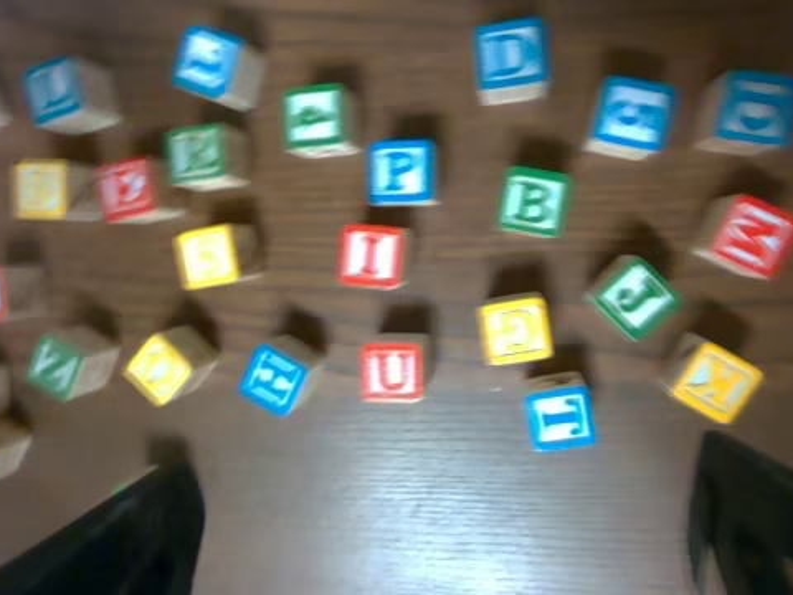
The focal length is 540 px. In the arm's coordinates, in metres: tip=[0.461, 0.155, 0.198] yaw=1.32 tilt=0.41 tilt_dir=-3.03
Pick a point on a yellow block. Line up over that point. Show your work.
Yellow block: at (514, 321)
Where the gripper would land: (485, 349)
Gap right in the image ≈ 0.014 m
Gap up in the image ≈ 0.015 m
Image right, in the arm's axes = (cos(yaw), sin(yaw)) = (cos(1.32), sin(1.32)) = (0.248, 0.969)
Image up, in the arm's axes = (-sin(yaw), cos(yaw)) = (-0.969, 0.248)
Move = gap right × image right + gap up × image up = 0.014 × (0.248, 0.969) + 0.015 × (-0.969, 0.248) = (-0.011, 0.017) m
New position = tip + move = (0.461, 0.155) + (-0.011, 0.017) = (0.450, 0.172) m
Distance to move = √((-0.011)² + 0.017²) = 0.02025 m
Lined up already (within 0.02 m)? 0.02025 ≥ 0.02, so no
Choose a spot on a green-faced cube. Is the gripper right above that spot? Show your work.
Green-faced cube: at (631, 295)
Where the gripper would land: (485, 349)
Gap right in the image ≈ 0.069 m
Gap up in the image ≈ 0.029 m
Image right, in the arm's axes = (cos(yaw), sin(yaw)) = (cos(1.32), sin(1.32)) = (0.248, 0.969)
Image up, in the arm's axes = (-sin(yaw), cos(yaw)) = (-0.969, 0.248)
Move = gap right × image right + gap up × image up = 0.069 × (0.248, 0.969) + 0.029 × (-0.969, 0.248) = (-0.011, 0.074) m
New position = tip + move = (0.461, 0.155) + (-0.011, 0.074) = (0.450, 0.229) m
Distance to move = √((-0.011)² + 0.074²) = 0.075 m
Lined up (within 0.02 m)? 0.075 ≥ 0.02, so no
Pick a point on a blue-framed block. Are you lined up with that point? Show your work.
Blue-framed block: at (400, 159)
Where the gripper would land: (485, 349)
Gap right in the image ≈ -0.043 m
Gap up in the image ≈ 0.094 m
Image right, in the arm's axes = (cos(yaw), sin(yaw)) = (cos(1.32), sin(1.32)) = (0.248, 0.969)
Image up, in the arm's axes = (-sin(yaw), cos(yaw)) = (-0.969, 0.248)
Move = gap right × image right + gap up × image up = -0.043 × (0.248, 0.969) + 0.094 × (-0.969, 0.248) = (-0.102, -0.018) m
New position = tip + move = (0.461, 0.155) + (-0.102, -0.018) = (0.359, 0.137) m
Distance to move = √((-0.102)² + (-0.018)²) = 0.104 m
Lined up (within 0.02 m)? 0.104 ≥ 0.02, so no
